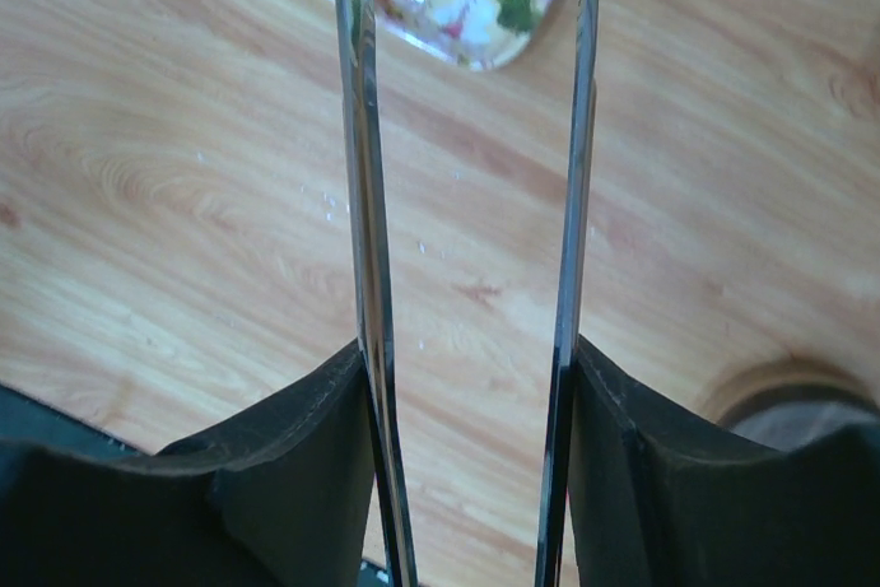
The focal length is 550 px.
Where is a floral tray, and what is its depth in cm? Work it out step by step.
Pixel: (466, 17)
Opposite edges: (383, 22), (539, 22)
Apparent size = 539 - 383 = 156 px
Physical size ~ 6.6 cm
Depth = focal length * physical size / apparent size = 550 * 6.6 / 156 = 23.3 cm
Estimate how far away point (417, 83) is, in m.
0.24
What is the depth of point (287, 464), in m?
0.07
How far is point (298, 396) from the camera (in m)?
0.10
